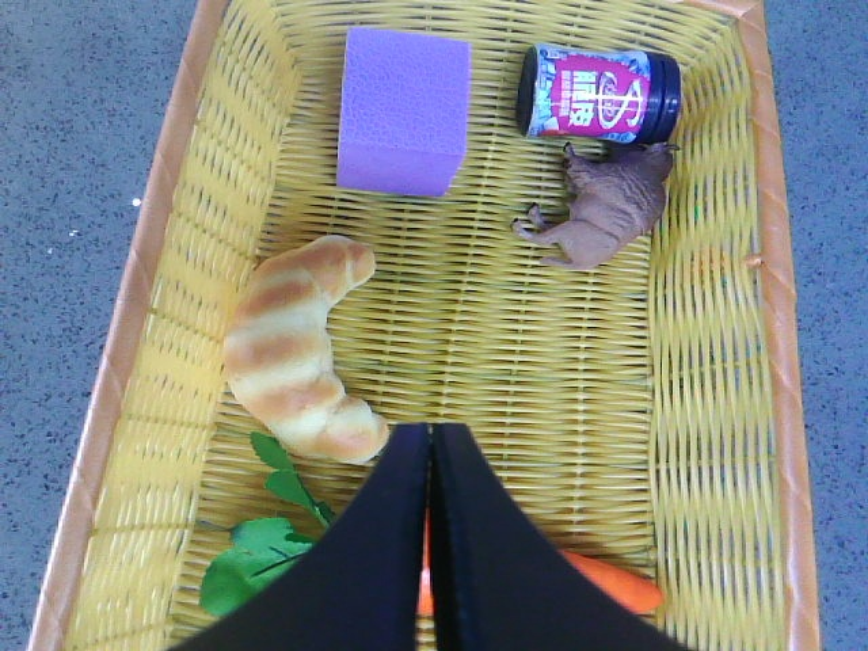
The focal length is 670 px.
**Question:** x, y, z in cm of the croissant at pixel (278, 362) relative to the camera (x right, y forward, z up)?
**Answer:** (-6.7, 29.7, -2.3)

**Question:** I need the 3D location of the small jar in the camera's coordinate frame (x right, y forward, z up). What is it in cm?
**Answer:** (9.2, 35.0, 11.2)

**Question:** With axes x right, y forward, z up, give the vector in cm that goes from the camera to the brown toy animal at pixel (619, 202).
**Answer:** (9.8, 34.7, 5.5)

